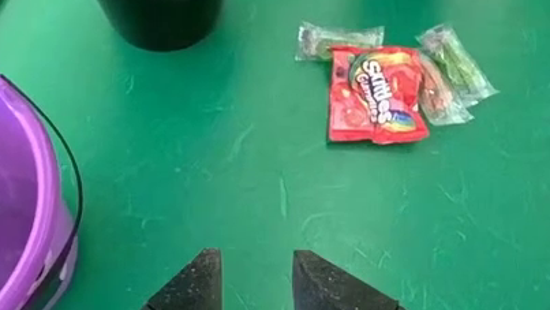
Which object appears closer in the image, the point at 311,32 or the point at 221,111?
the point at 221,111

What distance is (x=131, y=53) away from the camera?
393 mm

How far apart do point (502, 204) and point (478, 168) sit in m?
0.033

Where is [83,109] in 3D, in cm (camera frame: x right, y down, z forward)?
(-16.5, -3.9, 36.7)

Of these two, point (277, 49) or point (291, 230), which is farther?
point (277, 49)

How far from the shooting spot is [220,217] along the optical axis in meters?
0.341

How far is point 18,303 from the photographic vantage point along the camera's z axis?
183 millimetres

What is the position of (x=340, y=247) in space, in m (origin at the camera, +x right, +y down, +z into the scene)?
(0.049, 0.071, 0.342)

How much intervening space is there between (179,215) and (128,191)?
0.150ft

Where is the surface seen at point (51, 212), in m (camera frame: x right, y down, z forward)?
(-0.107, 0.027, 0.198)

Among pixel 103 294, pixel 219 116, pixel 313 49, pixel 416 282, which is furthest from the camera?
pixel 313 49

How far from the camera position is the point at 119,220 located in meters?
0.332

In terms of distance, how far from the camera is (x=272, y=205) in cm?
35.0

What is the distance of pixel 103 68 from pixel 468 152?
1.047 ft

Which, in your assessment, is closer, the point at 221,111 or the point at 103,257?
the point at 103,257

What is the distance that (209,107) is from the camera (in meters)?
0.379

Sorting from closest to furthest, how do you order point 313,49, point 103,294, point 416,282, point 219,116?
point 103,294, point 416,282, point 219,116, point 313,49

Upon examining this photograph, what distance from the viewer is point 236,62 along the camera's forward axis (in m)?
0.399

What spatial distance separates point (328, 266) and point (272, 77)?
31.5 cm

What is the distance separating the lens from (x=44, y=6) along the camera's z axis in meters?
0.406

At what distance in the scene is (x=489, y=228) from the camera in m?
0.360

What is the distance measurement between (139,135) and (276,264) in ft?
0.505

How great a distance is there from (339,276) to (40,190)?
169 mm
